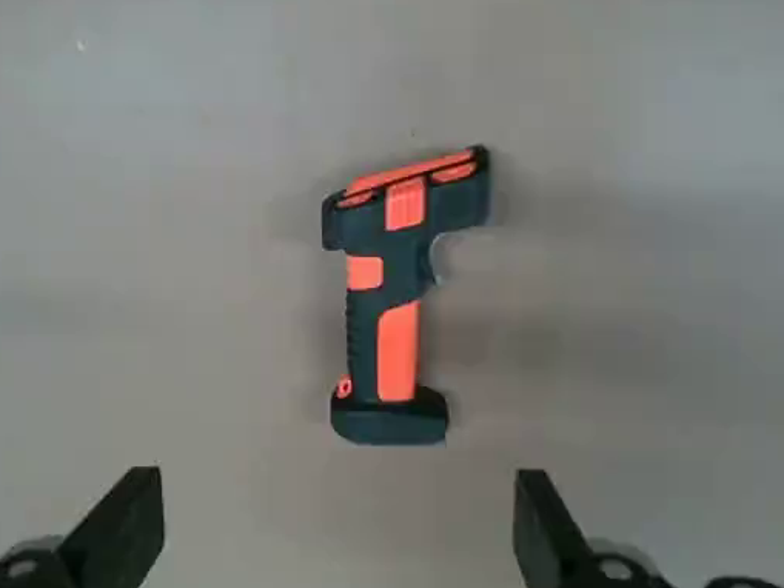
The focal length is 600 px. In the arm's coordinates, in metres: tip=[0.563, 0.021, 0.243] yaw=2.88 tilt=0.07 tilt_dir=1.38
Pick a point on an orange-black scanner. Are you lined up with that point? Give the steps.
Orange-black scanner: pixel (395, 291)
Where the gripper would land: (363, 302)
Error right in the image ≈ 0.018 m
Error up in the image ≈ 0.007 m
Image right, in the arm's axes = (cos(yaw), sin(yaw)) = (cos(2.88), sin(2.88)) = (-0.966, 0.259)
Image up, in the arm's axes = (-sin(yaw), cos(yaw)) = (-0.259, -0.966)
Move = error right × image right + error up × image up = 0.018 × (-0.966, 0.259) + 0.007 × (-0.259, -0.966) = (-0.019, -0.002) m
Target = tip + move = (0.563, 0.021) + (-0.019, -0.002) = (0.544, 0.019) m
Length of the move = √((-0.019)² + (-0.002)²) = 0.019 m
Lined up (within 0.02 m)? 0.019 < 0.02, so yes
